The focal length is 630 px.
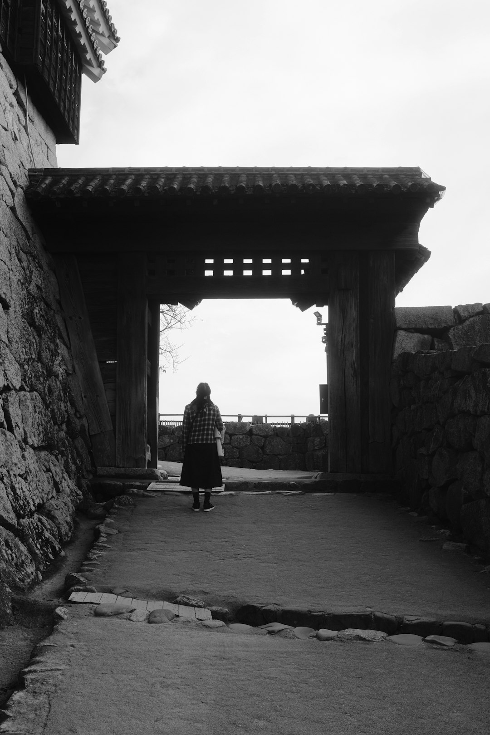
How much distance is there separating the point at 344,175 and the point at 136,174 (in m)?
3.43

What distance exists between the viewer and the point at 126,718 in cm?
317

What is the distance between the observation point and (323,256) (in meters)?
10.1

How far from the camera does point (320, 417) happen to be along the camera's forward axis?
1733 centimetres

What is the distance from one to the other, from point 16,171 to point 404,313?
6.22 meters

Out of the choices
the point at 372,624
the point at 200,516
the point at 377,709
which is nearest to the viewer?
the point at 377,709

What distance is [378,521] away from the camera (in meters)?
7.80

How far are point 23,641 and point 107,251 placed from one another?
6.72m

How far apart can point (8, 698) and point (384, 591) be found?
10.5ft

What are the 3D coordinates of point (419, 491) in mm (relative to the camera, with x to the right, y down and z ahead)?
(2314, 1636, 8320)

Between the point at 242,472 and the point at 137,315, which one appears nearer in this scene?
the point at 137,315

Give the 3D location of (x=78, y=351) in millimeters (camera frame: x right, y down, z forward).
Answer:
(-2603, -245, 9844)

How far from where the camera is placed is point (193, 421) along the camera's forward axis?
8656 mm

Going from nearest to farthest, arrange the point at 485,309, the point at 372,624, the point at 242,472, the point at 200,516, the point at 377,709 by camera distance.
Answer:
1. the point at 377,709
2. the point at 372,624
3. the point at 200,516
4. the point at 485,309
5. the point at 242,472

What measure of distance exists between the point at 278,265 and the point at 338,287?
1.03 metres

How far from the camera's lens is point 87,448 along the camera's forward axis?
968 cm

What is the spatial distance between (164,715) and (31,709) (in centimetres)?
69

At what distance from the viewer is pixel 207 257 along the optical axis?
1014 centimetres

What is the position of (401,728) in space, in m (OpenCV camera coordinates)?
(0.77, 1.78, 3.09)

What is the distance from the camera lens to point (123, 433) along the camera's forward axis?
980 cm

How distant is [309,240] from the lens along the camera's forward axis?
9961mm

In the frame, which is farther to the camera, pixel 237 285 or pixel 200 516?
pixel 237 285

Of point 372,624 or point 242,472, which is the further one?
point 242,472
